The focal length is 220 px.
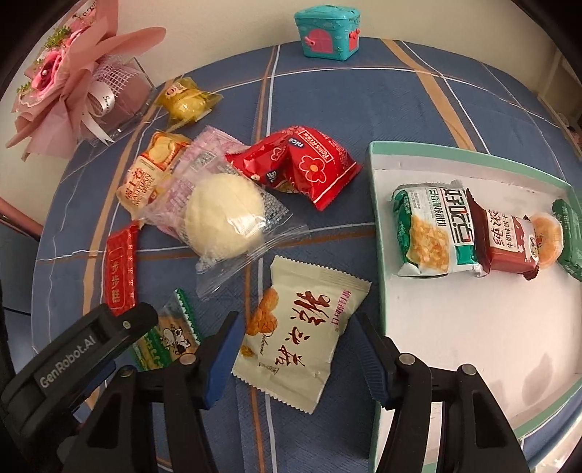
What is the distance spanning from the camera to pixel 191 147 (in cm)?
16.0

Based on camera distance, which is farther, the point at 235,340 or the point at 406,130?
the point at 406,130

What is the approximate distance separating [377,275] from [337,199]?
2.48 inches

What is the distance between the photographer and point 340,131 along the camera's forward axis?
0.587ft

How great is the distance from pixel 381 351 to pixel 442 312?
0.08 metres

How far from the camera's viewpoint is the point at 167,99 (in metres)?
0.19

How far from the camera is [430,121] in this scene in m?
0.17

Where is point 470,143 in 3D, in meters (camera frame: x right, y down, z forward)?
(0.183, -0.117, 0.156)

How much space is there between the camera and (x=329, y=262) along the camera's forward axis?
149mm

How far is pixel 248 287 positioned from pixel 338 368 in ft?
0.27

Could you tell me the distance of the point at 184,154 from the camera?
0.517ft

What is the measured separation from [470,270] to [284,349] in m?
0.12

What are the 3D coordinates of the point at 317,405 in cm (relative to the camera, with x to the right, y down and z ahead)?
(1.5, 9.8, 12.2)

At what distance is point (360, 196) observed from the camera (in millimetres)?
159

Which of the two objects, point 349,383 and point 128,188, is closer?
point 349,383

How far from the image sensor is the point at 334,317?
123 millimetres

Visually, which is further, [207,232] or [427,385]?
[207,232]

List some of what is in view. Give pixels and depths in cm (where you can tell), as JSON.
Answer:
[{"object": "cream snack packet", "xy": [298, 334], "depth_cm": 12.2}, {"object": "pink bouquet", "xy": [73, 84]}, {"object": "teal box", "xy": [327, 32]}, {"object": "green-rimmed white tray", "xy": [473, 327], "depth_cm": 11.5}, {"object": "dark red packet", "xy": [509, 243]}, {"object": "clear-wrapped white bun", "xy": [226, 215]}]
